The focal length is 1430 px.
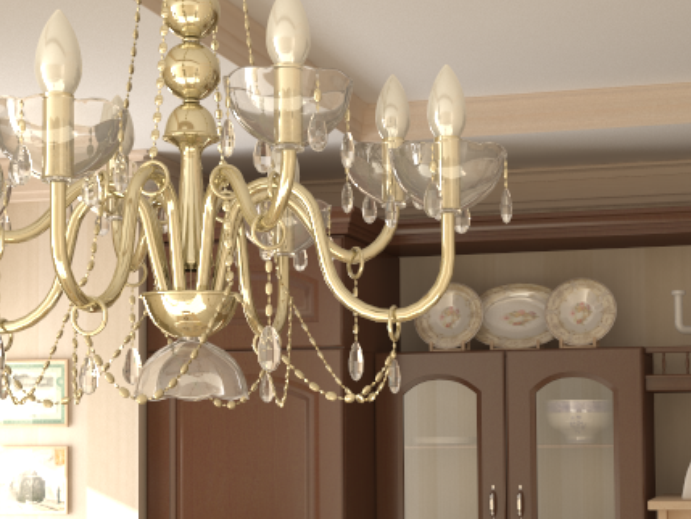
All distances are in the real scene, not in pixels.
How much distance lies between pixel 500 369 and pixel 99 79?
1.50 meters

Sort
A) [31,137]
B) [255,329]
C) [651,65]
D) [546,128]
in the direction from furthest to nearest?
[546,128] > [651,65] > [255,329] > [31,137]

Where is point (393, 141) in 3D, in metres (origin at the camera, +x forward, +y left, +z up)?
(1.33, -0.05, 0.11)

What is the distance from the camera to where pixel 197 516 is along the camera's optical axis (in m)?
4.12

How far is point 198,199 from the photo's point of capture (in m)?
1.27

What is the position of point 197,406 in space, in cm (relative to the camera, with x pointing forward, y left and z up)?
(416, 43, -43)

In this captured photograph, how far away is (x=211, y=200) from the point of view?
1.23 meters

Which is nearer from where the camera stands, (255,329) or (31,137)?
(31,137)

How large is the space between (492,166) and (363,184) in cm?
20

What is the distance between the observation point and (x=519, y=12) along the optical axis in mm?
3181

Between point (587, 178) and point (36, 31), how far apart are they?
6.64 feet

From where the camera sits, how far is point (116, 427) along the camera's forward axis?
419cm

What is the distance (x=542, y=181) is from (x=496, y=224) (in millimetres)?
359

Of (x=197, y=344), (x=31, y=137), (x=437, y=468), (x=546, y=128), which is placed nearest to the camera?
(x=31, y=137)

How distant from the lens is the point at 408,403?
14.0 ft

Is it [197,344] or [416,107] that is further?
[416,107]

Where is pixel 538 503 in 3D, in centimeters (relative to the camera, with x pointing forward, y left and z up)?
(412, -57, -71)

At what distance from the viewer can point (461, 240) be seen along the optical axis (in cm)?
426

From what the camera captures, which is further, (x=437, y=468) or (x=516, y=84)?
(x=437, y=468)

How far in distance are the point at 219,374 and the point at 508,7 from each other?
2.08 metres

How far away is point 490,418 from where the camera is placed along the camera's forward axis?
4182mm

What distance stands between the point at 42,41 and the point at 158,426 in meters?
3.21

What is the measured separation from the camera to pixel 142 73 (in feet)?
10.9
